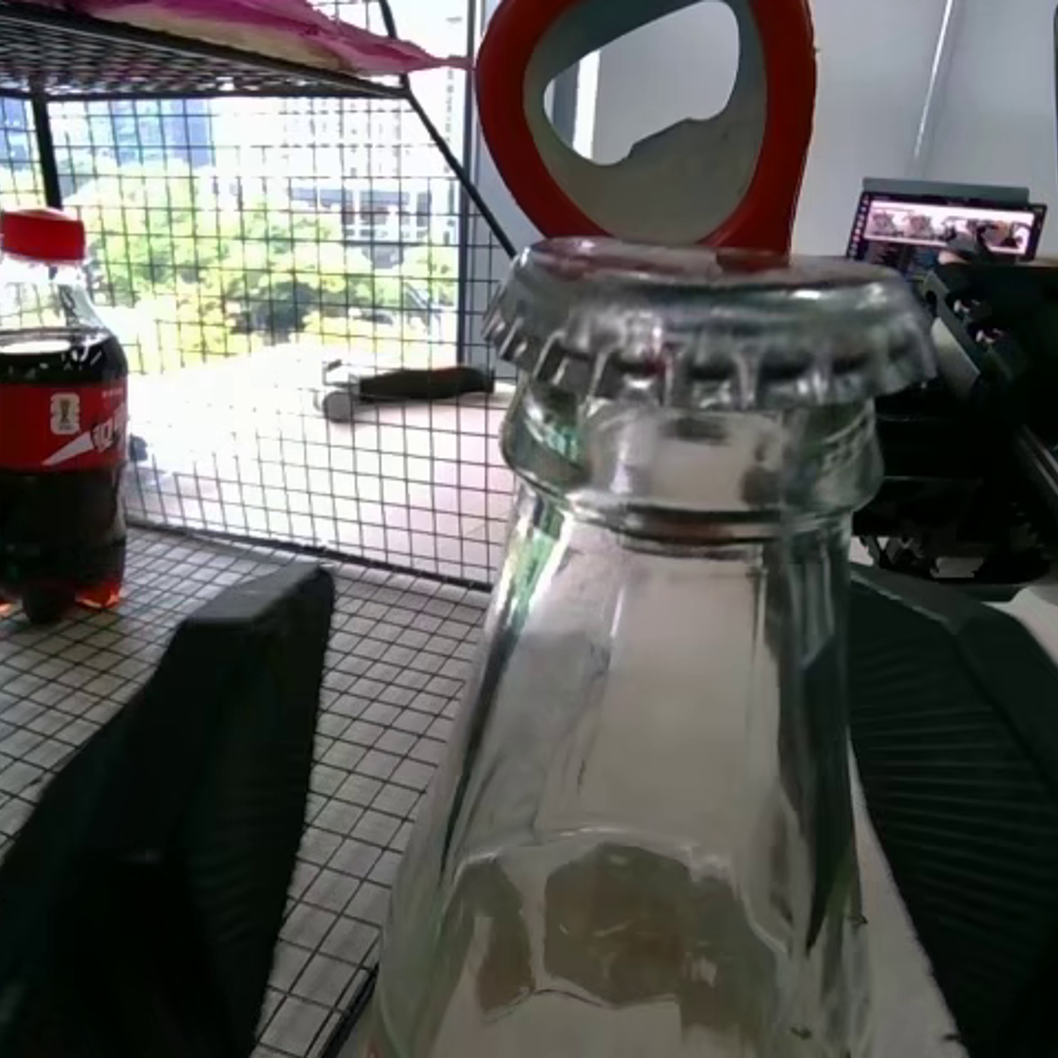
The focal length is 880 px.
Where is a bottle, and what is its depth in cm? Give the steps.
Position in the image: (40, 369)
Endpoints: (41, 210), (41, 622)
Size in pixels = 622 − 210 = 412 px
Actual size ≈ 15.8 cm
Depth = focal length × actual size ÷ size in pixels = 880 × 15.8 ÷ 412 = 33.7 cm
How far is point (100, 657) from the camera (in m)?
0.328
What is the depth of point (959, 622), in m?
0.071
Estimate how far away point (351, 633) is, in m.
0.354
